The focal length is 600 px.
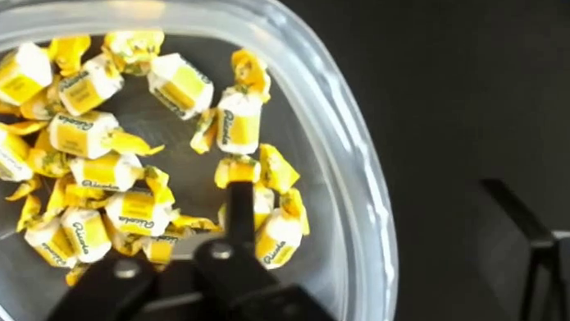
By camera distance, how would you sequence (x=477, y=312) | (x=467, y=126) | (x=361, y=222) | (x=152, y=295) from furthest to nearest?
(x=477, y=312) → (x=467, y=126) → (x=361, y=222) → (x=152, y=295)

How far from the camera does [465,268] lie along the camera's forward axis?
250 millimetres

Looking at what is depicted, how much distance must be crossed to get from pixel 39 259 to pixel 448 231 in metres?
0.173

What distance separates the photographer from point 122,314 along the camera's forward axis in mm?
102

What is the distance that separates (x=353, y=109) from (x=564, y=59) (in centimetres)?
8.1

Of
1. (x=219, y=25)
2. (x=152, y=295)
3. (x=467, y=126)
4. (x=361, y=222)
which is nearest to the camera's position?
(x=152, y=295)

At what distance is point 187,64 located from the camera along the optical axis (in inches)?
8.17

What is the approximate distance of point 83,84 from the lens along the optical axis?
0.687 ft

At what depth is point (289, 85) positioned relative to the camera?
6.33 inches

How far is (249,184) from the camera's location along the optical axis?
161 millimetres

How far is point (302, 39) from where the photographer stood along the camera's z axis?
0.156 m

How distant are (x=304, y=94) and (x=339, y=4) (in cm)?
5.1

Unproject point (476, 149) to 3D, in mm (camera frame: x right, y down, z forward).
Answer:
(69, -4, 220)

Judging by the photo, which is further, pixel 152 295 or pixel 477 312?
pixel 477 312

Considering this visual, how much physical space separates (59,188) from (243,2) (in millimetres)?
131

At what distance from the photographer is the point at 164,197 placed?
0.761ft

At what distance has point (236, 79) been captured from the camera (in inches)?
8.30

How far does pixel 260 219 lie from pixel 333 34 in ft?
0.257

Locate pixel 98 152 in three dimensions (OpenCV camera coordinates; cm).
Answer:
(-6.9, -0.3, 22.0)

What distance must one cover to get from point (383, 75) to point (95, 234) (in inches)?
5.21

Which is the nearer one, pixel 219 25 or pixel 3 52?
pixel 219 25

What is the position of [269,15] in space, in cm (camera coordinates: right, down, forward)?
(-0.4, -3.7, 15.2)

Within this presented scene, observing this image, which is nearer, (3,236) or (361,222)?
(361,222)
